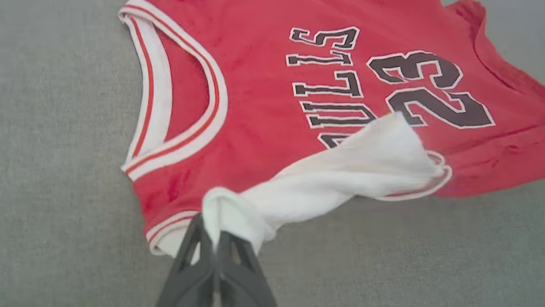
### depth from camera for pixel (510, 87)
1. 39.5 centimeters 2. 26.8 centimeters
1. 39.5 centimeters

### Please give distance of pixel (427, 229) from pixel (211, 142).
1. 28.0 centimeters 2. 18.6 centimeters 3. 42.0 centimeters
2. 18.6 centimeters

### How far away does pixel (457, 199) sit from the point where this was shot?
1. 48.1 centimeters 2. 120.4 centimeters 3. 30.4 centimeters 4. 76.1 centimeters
3. 30.4 centimeters

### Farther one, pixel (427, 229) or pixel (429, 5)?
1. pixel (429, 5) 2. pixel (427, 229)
1. pixel (429, 5)

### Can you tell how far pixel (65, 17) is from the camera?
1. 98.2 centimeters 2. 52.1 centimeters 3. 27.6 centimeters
3. 27.6 centimeters

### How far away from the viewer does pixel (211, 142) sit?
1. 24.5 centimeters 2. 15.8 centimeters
1. 24.5 centimeters

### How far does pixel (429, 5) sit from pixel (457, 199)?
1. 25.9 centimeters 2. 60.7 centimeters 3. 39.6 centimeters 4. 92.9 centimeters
1. 25.9 centimeters

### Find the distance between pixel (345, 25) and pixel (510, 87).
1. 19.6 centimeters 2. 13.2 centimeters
1. 19.6 centimeters

